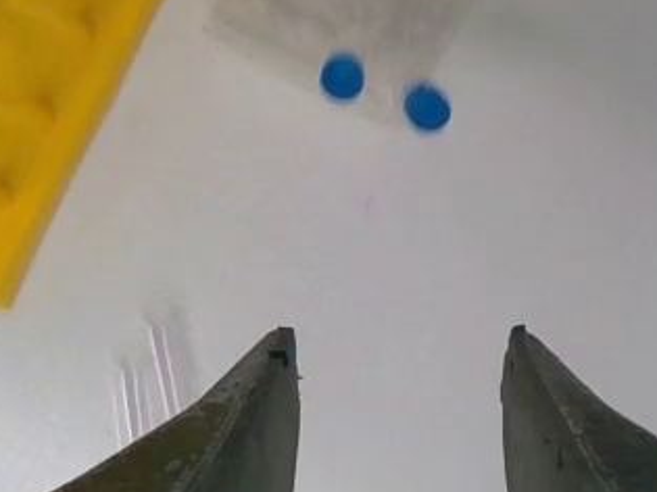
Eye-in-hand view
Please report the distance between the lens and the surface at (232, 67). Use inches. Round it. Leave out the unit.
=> 13
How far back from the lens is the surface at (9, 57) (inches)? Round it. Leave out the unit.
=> 13
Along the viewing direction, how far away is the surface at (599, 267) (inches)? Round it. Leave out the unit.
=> 13
